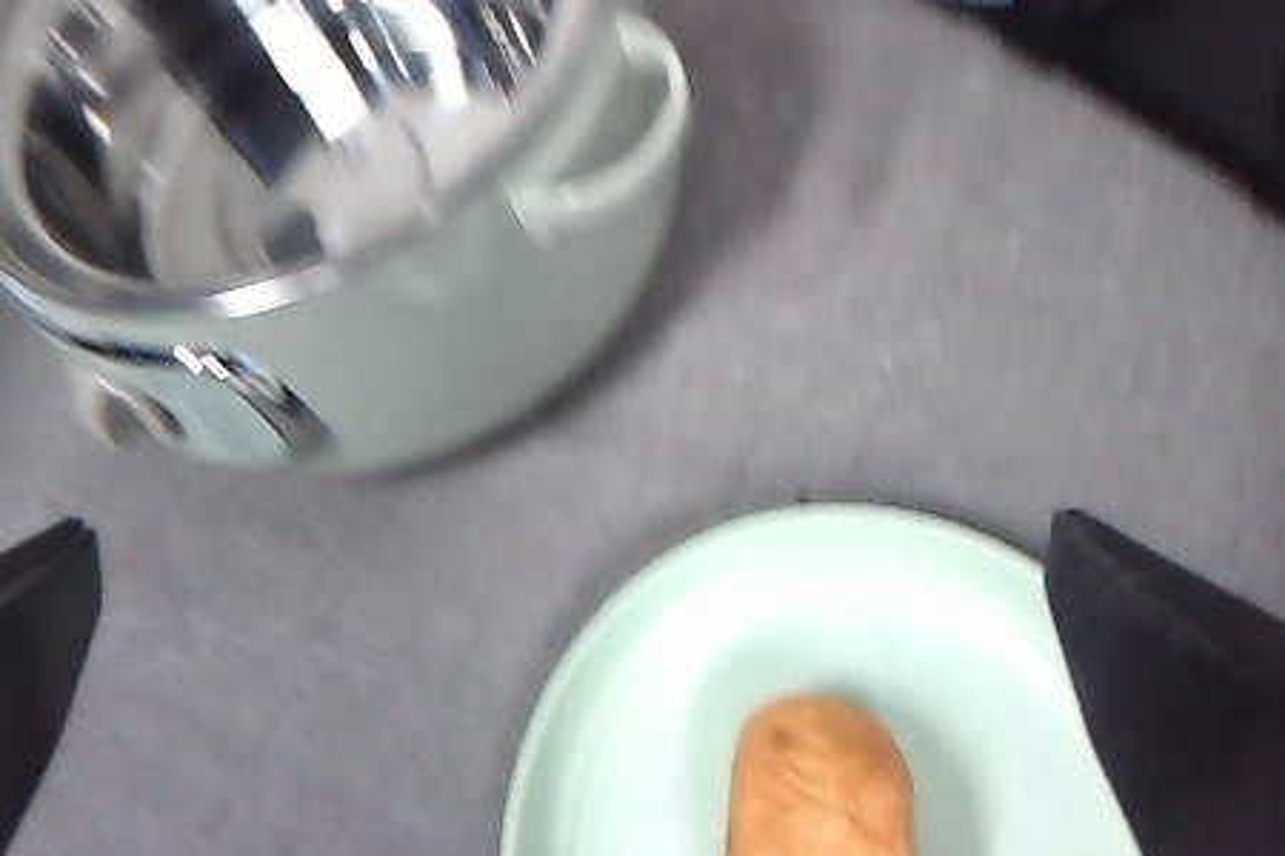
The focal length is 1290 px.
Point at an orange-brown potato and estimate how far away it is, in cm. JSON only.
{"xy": [823, 800], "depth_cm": 34.0}
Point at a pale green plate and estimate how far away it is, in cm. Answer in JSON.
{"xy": [895, 609], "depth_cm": 40.3}
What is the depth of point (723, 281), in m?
0.49
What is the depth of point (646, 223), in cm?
44.0
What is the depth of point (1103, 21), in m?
0.50
